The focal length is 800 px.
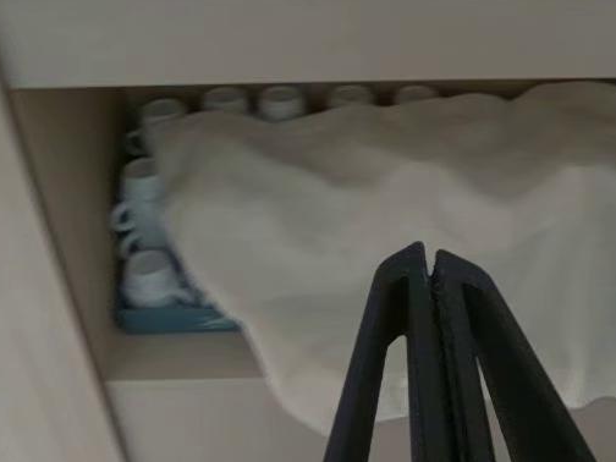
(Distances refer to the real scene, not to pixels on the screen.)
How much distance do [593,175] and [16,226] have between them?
62.7 centimetres

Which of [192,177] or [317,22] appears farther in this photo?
[192,177]

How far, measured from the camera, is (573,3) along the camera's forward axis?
67.4 centimetres

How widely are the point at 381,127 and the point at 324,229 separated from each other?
15.0 cm

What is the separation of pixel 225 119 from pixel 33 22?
0.346m

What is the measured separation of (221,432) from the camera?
1.013m

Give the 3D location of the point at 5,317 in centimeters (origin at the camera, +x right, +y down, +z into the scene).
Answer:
(-32.7, 9.5, 87.9)

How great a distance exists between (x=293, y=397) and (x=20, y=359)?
0.318 metres

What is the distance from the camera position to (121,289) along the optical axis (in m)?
1.027

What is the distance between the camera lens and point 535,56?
0.706m

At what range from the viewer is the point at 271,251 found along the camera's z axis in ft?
3.138

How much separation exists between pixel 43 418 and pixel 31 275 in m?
0.231

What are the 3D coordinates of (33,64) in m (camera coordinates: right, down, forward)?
(-0.236, -0.143, 0.722)

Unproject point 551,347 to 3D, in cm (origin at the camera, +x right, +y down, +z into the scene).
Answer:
(29.5, 14.0, 92.8)

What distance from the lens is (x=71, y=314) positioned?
2.878ft

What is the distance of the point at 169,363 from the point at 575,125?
1.918ft

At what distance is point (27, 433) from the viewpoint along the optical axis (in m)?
0.998

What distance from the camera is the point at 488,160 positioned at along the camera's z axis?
3.096ft

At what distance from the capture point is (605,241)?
2.996ft

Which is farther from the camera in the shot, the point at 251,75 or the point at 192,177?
the point at 192,177
